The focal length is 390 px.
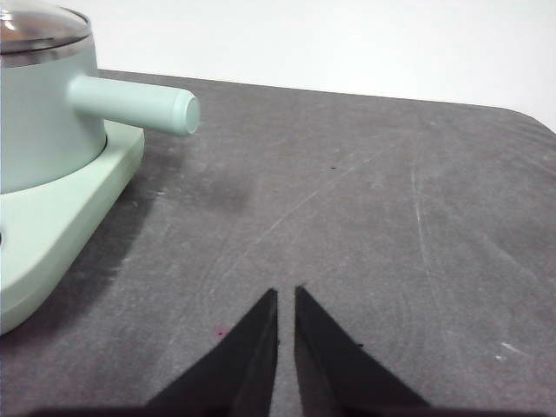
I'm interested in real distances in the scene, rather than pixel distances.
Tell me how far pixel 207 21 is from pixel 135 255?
1.588 ft

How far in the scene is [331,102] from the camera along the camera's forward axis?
0.648 m

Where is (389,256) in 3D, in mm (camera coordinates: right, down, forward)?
(88, 42, 330)

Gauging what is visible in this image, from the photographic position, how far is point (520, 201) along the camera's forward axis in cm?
43.2

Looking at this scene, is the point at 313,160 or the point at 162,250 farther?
the point at 313,160

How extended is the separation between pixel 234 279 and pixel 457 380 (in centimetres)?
16.0

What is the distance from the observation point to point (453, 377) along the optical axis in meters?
0.240

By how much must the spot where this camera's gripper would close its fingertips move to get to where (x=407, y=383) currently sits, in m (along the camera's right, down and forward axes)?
(0.071, 0.075, 0.111)

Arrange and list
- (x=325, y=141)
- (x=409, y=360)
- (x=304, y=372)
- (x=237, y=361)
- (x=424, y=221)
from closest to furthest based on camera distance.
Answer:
(x=237, y=361)
(x=304, y=372)
(x=409, y=360)
(x=424, y=221)
(x=325, y=141)

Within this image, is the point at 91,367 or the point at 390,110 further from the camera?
the point at 390,110

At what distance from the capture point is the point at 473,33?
2.120 feet

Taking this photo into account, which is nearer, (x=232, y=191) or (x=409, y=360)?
(x=409, y=360)

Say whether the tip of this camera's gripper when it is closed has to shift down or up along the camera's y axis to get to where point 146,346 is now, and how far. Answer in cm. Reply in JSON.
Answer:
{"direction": "down", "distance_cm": 5.4}

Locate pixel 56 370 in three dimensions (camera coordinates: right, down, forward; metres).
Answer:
(-0.127, 0.091, 0.218)

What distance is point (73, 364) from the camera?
223 millimetres

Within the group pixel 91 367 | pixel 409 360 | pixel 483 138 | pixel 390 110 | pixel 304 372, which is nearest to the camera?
pixel 304 372

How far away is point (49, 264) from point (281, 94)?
50.9 centimetres

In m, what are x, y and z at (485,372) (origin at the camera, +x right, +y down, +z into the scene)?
(0.125, 0.103, 0.246)

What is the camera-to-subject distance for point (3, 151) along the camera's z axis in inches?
9.64

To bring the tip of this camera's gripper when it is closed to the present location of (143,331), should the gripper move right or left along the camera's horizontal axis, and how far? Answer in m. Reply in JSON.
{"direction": "left", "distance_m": 0.089}

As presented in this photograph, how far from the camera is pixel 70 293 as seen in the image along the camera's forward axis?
0.867 feet

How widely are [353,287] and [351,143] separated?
0.267m

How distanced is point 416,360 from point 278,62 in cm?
55.9

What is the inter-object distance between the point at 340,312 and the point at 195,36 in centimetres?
55.6

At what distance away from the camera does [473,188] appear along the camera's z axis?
445 millimetres

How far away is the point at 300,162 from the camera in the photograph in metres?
0.459

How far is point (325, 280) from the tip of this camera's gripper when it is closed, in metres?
0.180
